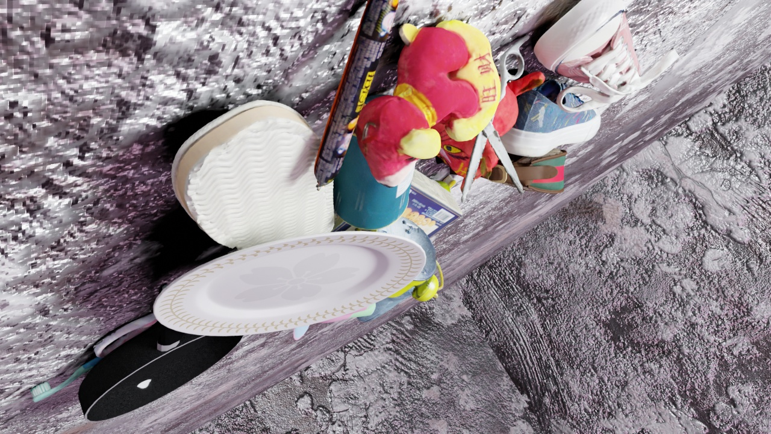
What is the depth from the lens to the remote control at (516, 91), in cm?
62.7
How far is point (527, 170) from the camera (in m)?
0.69
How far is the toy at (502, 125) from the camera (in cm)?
54.0
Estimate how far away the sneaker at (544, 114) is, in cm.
70.2
